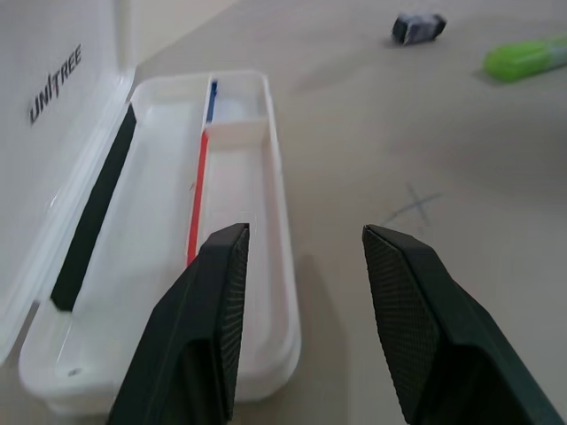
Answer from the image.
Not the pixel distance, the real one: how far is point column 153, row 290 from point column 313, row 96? 0.149 meters
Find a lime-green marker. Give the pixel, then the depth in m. column 528, row 58, 0.217 meters
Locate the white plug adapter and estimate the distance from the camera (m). not in view
